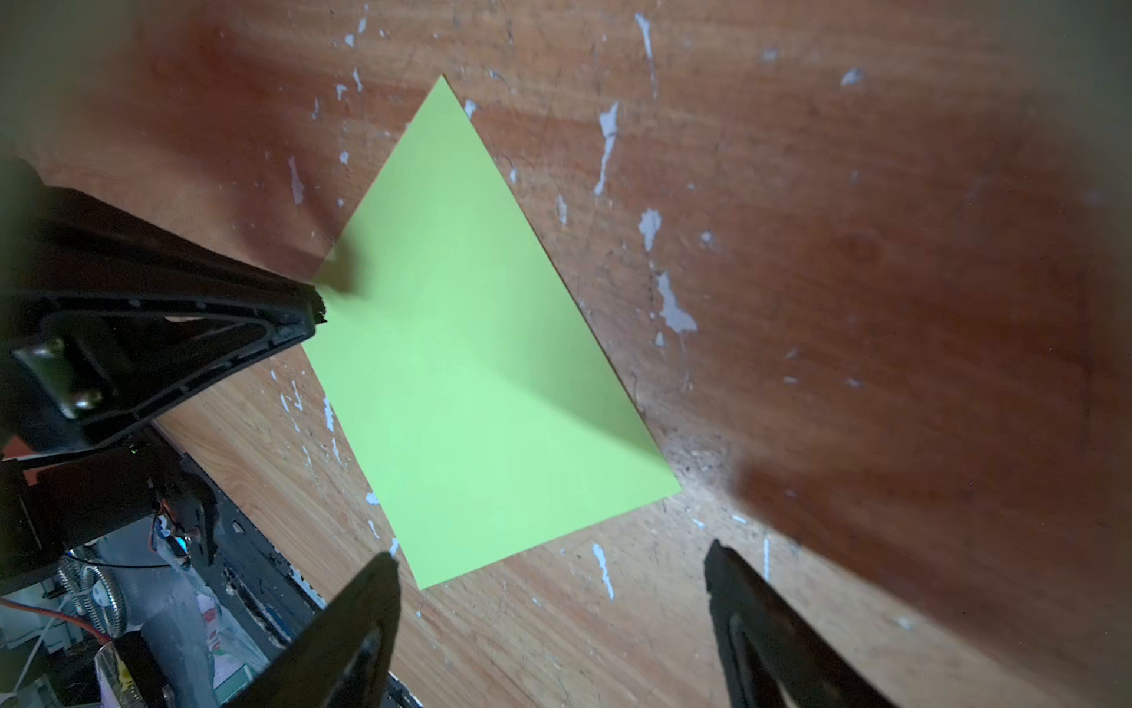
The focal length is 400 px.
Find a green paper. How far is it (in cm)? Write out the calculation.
Location: (501, 441)
Edge pixels: (359, 205), (551, 539)
Apparent span = √((551 - 359)² + (539 - 205)²) = 385 px
Actual span ≈ 14.5 cm
Depth = focal length · actual span / apparent span = 400 · 14.5 / 385 = 15.1 cm
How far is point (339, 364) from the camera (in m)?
0.191
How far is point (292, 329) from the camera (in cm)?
15.5
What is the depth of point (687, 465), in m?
0.116
